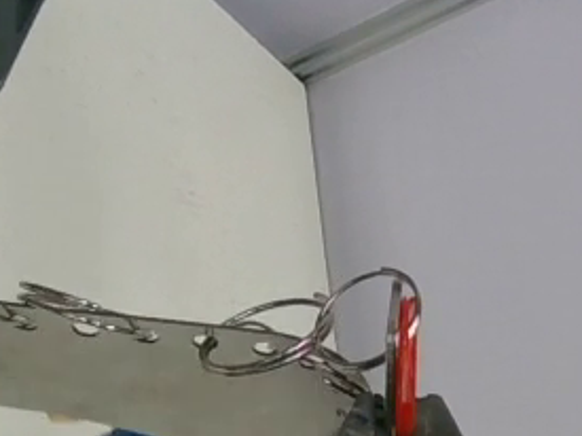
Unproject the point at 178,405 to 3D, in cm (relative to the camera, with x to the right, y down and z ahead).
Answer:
(-2.0, 3.4, 14.9)

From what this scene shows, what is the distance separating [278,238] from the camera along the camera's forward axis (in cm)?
84.6

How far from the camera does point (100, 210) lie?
2.079 feet

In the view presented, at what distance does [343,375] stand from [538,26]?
0.852 m

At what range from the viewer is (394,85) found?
1.003 meters

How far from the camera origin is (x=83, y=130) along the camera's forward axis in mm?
653

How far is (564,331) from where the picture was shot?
30.09 inches

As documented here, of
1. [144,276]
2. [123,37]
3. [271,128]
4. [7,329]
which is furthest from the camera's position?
[271,128]

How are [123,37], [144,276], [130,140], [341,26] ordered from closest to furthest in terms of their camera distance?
[144,276] < [130,140] < [123,37] < [341,26]

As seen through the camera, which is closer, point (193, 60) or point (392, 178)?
point (193, 60)

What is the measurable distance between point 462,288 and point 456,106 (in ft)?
0.723

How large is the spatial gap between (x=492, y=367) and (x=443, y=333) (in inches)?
2.67

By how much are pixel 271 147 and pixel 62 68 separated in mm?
294

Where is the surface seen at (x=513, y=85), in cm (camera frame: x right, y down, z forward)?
(24.5, -14.6, 90.7)

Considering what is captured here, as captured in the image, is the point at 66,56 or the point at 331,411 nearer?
the point at 331,411

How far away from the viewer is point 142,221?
67.3 centimetres

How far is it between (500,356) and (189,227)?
12.79 inches

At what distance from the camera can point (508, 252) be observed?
0.831 meters

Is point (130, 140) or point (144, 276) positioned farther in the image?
point (130, 140)

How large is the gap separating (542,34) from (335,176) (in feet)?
0.943

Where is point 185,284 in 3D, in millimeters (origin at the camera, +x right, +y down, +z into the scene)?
(-84, 55, 687)

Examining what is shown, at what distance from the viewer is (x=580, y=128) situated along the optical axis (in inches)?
33.04

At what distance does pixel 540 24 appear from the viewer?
0.917m
